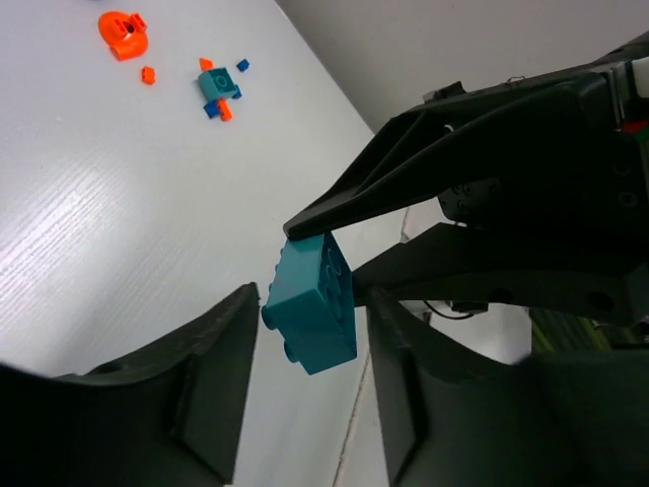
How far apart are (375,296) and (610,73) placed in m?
0.091

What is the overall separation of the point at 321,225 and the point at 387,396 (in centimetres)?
8.2

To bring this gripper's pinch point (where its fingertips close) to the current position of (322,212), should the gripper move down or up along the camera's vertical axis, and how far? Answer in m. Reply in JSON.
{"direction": "up", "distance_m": 0.031}

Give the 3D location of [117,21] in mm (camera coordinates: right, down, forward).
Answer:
(-208, -218, 387)

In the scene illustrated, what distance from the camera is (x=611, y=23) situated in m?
0.563

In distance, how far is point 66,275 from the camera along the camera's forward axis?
31.8cm

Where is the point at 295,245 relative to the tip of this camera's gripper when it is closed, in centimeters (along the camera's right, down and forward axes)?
(-0.7, -1.8, 2.0)

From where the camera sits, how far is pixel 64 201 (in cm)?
33.0

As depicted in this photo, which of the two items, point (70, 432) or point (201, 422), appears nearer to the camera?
point (70, 432)

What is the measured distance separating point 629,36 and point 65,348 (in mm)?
791

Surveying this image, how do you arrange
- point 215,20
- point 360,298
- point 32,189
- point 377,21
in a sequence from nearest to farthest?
point 360,298 < point 32,189 < point 215,20 < point 377,21

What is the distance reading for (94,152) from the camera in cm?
35.7

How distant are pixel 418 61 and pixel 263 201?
1.312 ft

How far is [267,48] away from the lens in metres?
0.568

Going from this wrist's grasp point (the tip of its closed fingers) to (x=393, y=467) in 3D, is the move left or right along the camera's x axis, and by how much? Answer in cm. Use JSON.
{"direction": "right", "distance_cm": 2.2}

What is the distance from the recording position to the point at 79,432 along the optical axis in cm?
4.8

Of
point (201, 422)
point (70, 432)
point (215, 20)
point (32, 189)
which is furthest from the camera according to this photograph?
point (215, 20)

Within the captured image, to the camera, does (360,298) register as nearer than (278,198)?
Yes

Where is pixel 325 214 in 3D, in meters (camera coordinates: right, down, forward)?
(-0.001, -0.012, 0.162)

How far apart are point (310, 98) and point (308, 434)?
474 mm

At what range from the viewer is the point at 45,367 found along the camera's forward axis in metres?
0.294

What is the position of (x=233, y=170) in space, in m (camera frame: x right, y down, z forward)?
(-0.112, -0.086, 0.470)

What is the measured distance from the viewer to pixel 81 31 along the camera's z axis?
1.229 ft

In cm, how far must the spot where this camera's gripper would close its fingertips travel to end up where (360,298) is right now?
3.7

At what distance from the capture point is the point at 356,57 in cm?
70.8

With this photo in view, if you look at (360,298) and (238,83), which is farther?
(238,83)

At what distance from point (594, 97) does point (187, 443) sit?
0.126 meters
